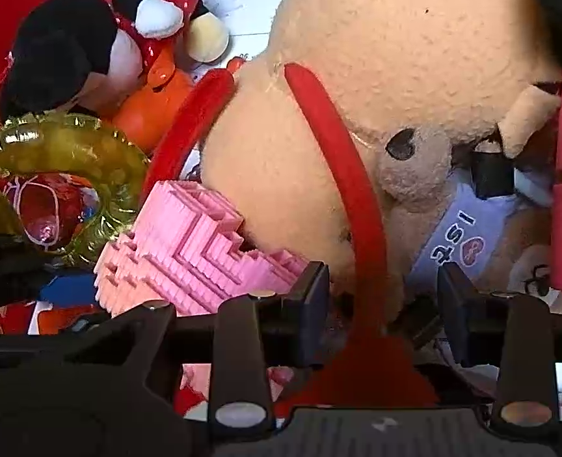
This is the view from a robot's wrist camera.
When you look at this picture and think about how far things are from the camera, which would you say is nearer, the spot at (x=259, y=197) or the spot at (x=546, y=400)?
spot at (x=546, y=400)
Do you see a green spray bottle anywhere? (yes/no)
No.
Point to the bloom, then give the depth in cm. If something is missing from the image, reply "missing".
missing
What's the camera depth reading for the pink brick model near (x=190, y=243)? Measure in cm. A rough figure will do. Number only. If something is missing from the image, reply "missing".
18
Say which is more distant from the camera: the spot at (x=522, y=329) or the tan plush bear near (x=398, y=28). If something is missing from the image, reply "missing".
tan plush bear near (x=398, y=28)
